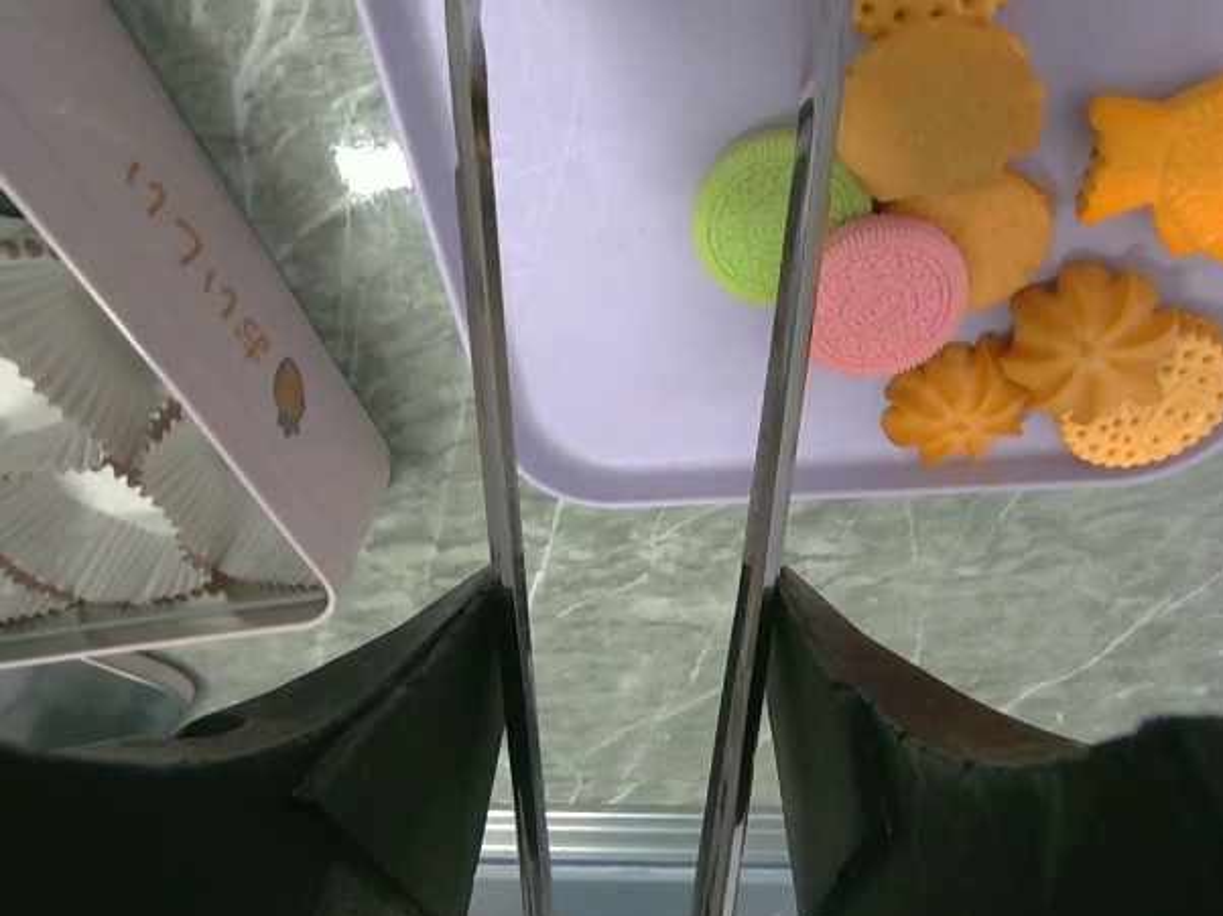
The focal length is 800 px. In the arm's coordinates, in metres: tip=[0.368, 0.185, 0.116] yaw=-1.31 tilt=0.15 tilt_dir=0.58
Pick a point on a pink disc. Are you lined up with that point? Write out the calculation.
Pink disc: at (896, 285)
Going straight down, the gripper lands at: (666, 317)
Offset right in the image ≈ 0.057 m
Offset up in the image ≈ 0.019 m
Image right, in the arm's axes = (cos(yaw), sin(yaw)) = (cos(-1.31), sin(-1.31)) = (0.258, -0.966)
Image up, in the arm's axes = (-sin(yaw), cos(yaw)) = (0.966, 0.258)
Move = offset right * image right + offset up * image up = 0.057 * (0.258, -0.966) + 0.019 * (0.966, 0.258) = (0.033, -0.050) m
Target = tip + move = (0.368, 0.185) + (0.033, -0.050) = (0.401, 0.135) m
Distance to move = sqrt(0.033^2 + (-0.050)^2) = 0.060 m
Lined up (within 0.02 m)? 0.060 >= 0.02, so no
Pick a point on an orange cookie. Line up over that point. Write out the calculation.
Orange cookie: at (1089, 344)
Going straight down, the gripper lands at: (666, 317)
Offset right in the image ≈ 0.108 m
Offset up in the image ≈ 0.004 m
Image right, in the arm's axes = (cos(yaw), sin(yaw)) = (cos(-1.31), sin(-1.31)) = (0.258, -0.966)
Image up, in the arm's axes = (-sin(yaw), cos(yaw)) = (0.966, 0.258)
Move = offset right * image right + offset up * image up = 0.108 * (0.258, -0.966) + 0.004 * (0.966, 0.258) = (0.032, -0.103) m
Target = tip + move = (0.368, 0.185) + (0.032, -0.103) = (0.400, 0.082) m
Distance to move = sqrt(0.032^2 + (-0.103)^2) = 0.108 m
Lined up before the move (within 0.02 m)? 0.108 >= 0.02, so no
